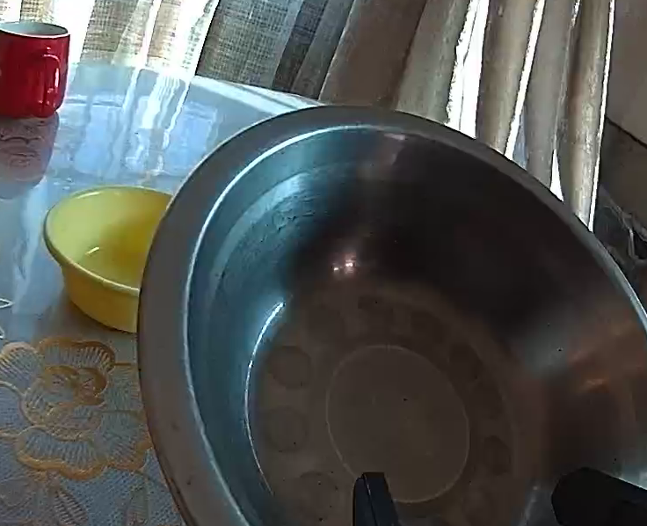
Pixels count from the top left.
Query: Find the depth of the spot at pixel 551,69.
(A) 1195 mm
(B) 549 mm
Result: (A)
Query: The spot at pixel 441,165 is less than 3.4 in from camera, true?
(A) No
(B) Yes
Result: (A)
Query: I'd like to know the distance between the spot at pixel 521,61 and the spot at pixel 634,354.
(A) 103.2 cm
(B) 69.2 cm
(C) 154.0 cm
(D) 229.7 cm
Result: (A)
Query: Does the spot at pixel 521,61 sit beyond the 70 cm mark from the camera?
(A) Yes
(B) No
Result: (A)
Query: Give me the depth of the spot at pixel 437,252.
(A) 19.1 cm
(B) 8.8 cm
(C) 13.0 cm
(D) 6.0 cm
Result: (A)
